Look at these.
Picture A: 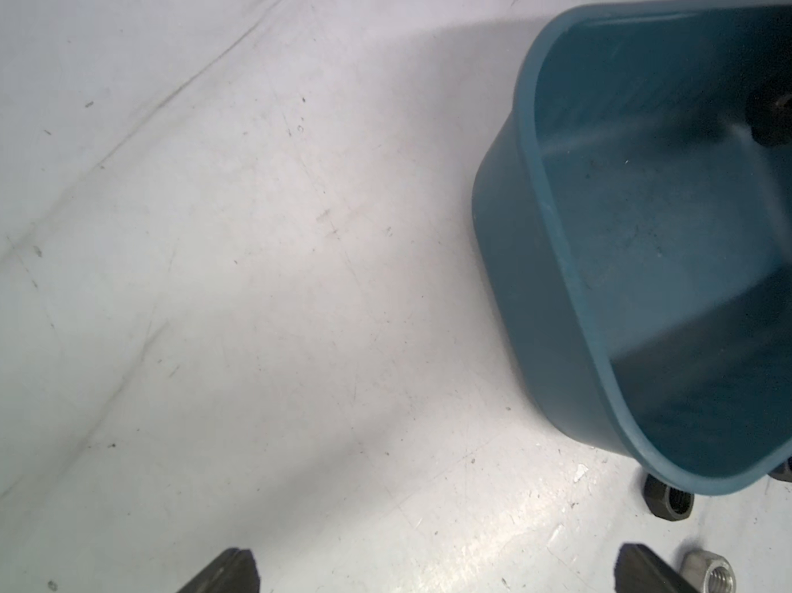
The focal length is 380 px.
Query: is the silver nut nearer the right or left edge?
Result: Right.
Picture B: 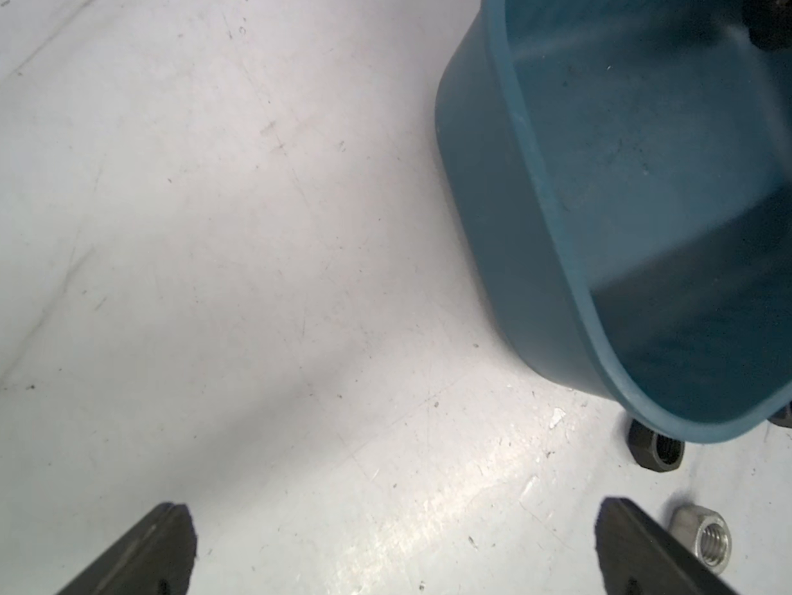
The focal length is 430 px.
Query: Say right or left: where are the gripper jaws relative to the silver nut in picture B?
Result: Left.
